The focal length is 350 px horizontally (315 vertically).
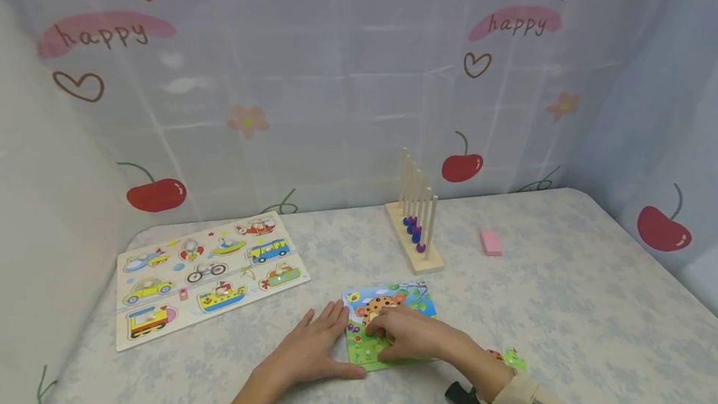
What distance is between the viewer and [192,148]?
2.184ft

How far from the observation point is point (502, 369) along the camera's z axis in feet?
1.320

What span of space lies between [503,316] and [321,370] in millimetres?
299

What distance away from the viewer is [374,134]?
0.686 meters

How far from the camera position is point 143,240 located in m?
0.734

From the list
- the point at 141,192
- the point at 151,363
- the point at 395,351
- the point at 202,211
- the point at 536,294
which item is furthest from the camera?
the point at 202,211

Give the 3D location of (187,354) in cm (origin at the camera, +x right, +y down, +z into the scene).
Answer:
(-24.7, 24.7, 53.8)

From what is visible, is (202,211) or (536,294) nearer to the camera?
(536,294)

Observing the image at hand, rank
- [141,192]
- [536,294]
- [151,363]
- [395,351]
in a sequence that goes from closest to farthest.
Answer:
[395,351] < [151,363] < [536,294] < [141,192]

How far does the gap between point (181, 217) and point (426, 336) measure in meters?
0.576

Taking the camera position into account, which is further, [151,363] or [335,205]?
[335,205]

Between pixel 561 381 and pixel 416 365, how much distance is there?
0.200 m

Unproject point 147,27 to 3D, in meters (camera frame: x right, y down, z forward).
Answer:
(-0.292, -0.269, 0.513)

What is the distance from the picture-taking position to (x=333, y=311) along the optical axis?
574mm

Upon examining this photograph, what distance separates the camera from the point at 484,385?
1.322 ft

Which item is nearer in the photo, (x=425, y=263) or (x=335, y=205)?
(x=425, y=263)

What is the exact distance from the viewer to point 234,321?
1.900 feet

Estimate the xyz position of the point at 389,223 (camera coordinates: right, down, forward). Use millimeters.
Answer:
(65, 49, 735)

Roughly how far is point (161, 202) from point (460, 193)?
0.635 m

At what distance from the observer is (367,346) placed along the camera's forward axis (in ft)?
1.736

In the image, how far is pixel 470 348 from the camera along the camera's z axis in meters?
0.419

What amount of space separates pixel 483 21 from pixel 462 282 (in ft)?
1.599

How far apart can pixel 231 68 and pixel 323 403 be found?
1.836ft
